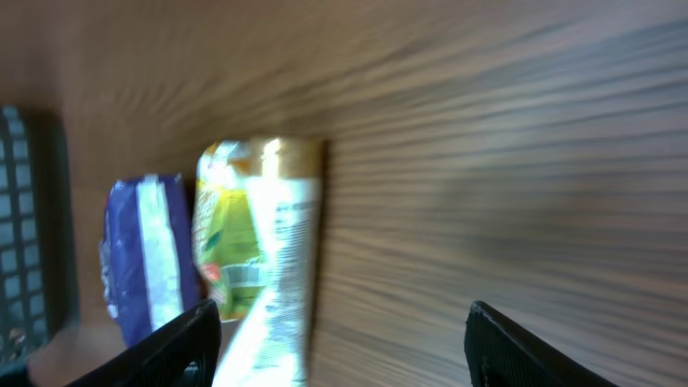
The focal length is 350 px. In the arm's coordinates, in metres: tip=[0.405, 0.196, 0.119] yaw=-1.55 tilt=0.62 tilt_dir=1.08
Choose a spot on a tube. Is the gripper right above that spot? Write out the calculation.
Tube: pixel (282, 258)
Spot straight below the gripper: (457, 226)
Offset right in the picture: about -0.097 m
Offset up in the picture: about -0.025 m
Picture right, in the arm's axes = (cos(yaw), sin(yaw)) = (cos(-1.55), sin(-1.55)) = (0.021, -1.000)
Picture up, in the arm's axes = (-sin(yaw), cos(yaw)) = (1.000, 0.021)
Move = offset right * picture right + offset up * picture up = -0.097 * (0.021, -1.000) + (-0.025) * (1.000, 0.021) = (-0.027, 0.096) m
Target = tip + move = (0.405, 0.196) + (-0.027, 0.096) = (0.378, 0.292) m
Distance to move = sqrt((-0.027)^2 + 0.096^2) = 0.100 m
Lined up (within 0.02 m)? 0.100 >= 0.02, so no
